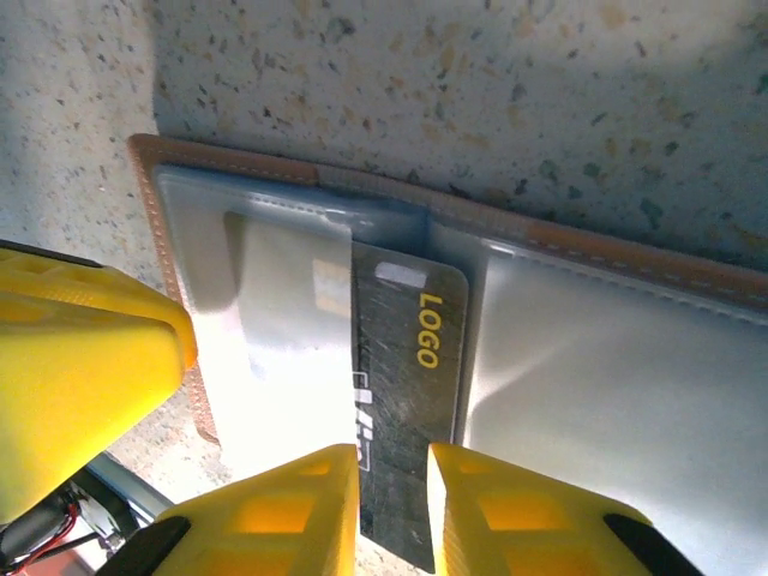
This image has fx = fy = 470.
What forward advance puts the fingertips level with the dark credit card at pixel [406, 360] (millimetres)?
8 millimetres
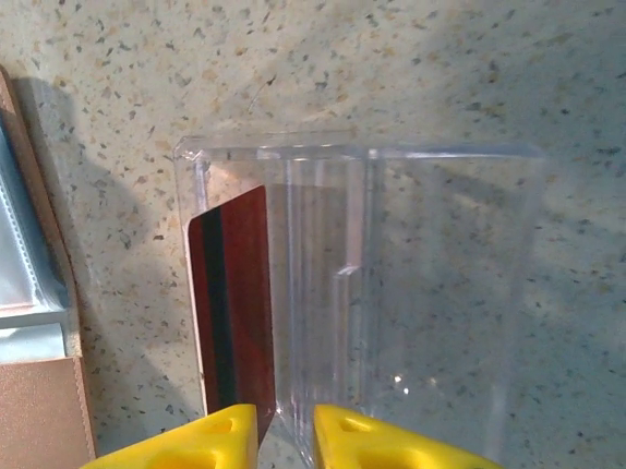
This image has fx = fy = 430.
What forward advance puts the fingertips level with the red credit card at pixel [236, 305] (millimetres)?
35 millimetres
